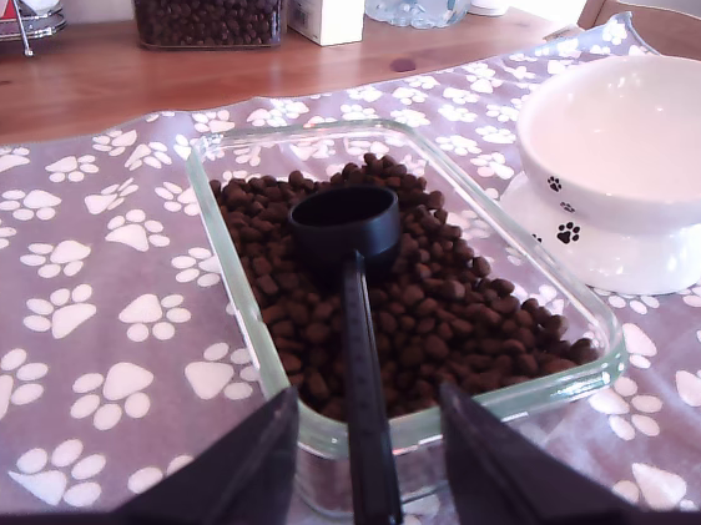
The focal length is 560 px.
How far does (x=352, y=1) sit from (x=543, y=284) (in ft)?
1.550

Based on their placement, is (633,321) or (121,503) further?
(633,321)

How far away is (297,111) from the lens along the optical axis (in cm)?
45.1

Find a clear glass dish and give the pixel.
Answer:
(303, 130)

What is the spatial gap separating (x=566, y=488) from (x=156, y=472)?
0.520ft

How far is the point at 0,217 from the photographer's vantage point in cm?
30.6

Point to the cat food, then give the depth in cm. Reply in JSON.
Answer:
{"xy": [440, 298], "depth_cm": 22.5}

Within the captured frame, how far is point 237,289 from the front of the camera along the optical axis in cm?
19.0

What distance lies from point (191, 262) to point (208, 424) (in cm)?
10.1

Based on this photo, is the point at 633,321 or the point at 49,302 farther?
the point at 633,321

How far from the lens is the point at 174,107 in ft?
1.466

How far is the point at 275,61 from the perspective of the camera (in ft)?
1.809

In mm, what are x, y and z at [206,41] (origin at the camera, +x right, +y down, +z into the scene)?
(-138, -211, 550)

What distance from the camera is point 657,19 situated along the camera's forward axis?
699 millimetres

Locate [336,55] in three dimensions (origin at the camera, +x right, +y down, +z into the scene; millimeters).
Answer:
(-15, -209, 579)

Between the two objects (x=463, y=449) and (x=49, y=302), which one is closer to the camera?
(x=463, y=449)

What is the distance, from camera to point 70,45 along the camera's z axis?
53.5 cm

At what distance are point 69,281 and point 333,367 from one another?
154mm

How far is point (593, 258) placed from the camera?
304 millimetres

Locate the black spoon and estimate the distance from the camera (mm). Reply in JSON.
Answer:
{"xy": [347, 230], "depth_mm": 209}
